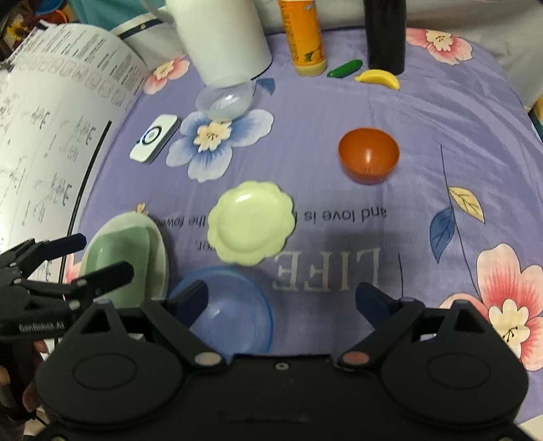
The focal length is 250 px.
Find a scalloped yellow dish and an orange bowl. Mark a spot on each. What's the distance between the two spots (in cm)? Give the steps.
Scalloped yellow dish: pixel (251, 221), depth ≈ 26.9 cm
Orange bowl: pixel (368, 152), depth ≈ 26.1 cm
Offset across the image ≈ 15.0 cm
Depth offset = 26.9 - 26.1 = 0.8 cm
Total distance = √(offset across the image² + depth offset²) = √(15.0² + 0.8²) = 15.0 cm
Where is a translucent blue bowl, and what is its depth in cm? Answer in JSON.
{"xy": [236, 322], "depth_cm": 23.1}
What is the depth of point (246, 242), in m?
0.260
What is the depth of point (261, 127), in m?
0.335
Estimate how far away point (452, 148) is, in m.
0.252
